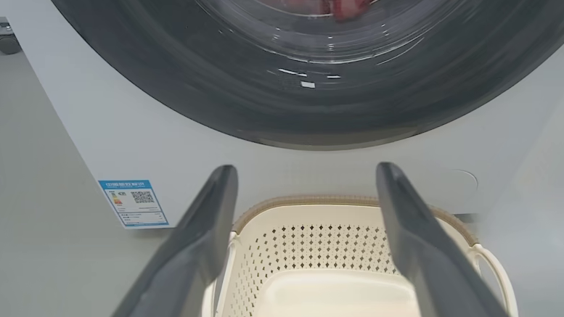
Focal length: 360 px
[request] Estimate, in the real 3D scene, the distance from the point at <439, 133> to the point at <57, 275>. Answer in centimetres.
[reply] They're about 54.9 centimetres apart.
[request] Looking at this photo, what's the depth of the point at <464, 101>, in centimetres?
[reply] 32.2 centimetres.
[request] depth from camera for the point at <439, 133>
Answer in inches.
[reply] Depth: 16.2 inches.
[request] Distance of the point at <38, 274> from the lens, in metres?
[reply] The depth is 0.516 metres.
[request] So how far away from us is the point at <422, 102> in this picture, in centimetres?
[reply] The point at <422, 102> sits about 33.0 centimetres away.
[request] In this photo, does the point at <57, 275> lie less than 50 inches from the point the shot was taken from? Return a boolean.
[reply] true
